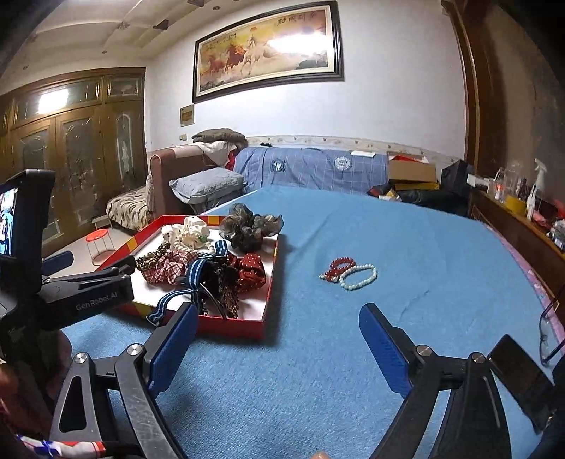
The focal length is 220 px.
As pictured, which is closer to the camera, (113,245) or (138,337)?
(138,337)

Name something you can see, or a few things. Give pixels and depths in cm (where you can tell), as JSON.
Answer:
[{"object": "red bead bracelet", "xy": [338, 266]}, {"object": "sofa", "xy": [311, 169], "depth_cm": 170.6}, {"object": "red box lid", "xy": [269, 282]}, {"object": "bed cover", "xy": [388, 230], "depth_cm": 44.8}, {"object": "dark phone", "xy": [519, 370]}, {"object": "blue striped strap", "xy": [199, 268], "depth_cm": 23.2}]

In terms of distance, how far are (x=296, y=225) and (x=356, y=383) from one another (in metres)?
0.350

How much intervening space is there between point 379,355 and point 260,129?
2.353 metres

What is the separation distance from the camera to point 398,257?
0.344 m

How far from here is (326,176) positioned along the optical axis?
1648mm

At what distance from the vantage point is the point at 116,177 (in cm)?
265.9

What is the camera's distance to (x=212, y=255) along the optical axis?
258mm

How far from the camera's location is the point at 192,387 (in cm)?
15.0

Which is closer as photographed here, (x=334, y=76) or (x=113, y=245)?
(x=334, y=76)

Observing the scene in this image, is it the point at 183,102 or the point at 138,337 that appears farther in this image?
the point at 183,102

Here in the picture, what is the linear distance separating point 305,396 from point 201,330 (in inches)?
4.84

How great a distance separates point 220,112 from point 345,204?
230.8 centimetres

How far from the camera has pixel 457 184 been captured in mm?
1057

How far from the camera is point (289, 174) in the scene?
5.882ft

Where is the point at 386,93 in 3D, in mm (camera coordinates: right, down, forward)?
(916, -1275, 1352)

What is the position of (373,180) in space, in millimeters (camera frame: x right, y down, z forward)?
(714, -473, 1482)

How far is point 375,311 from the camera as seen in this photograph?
0.100m
